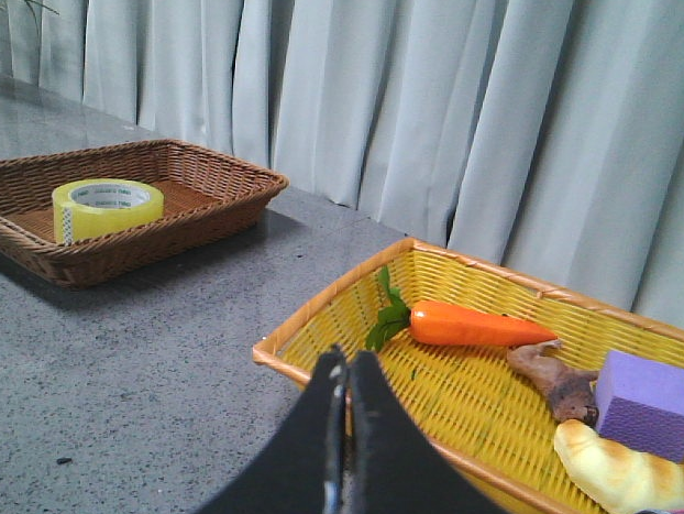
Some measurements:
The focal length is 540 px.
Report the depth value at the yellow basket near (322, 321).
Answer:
45.0cm
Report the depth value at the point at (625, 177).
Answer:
60.2cm
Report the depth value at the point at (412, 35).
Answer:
67.8cm
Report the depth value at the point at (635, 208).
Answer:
60.9cm
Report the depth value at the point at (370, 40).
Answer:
74.5cm
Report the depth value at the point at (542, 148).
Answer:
67.3cm
